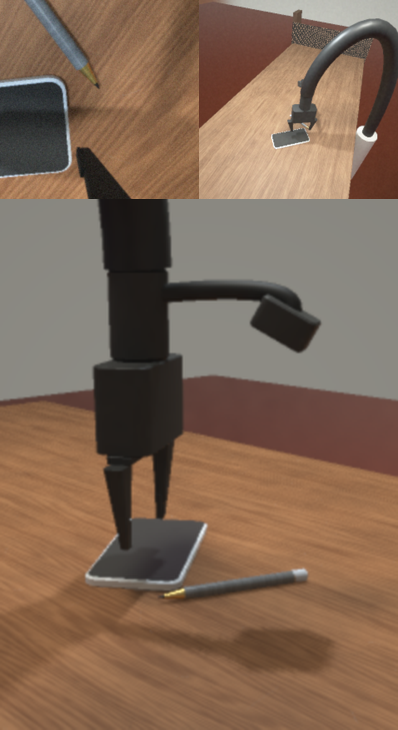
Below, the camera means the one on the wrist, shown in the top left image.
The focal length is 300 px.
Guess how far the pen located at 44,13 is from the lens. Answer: 173 millimeters
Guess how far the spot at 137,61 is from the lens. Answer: 205 millimeters
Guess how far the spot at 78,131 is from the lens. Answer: 220 millimeters
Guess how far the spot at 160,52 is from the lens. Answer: 206 millimeters
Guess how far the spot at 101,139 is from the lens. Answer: 226 millimeters
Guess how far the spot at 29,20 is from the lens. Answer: 182 millimeters
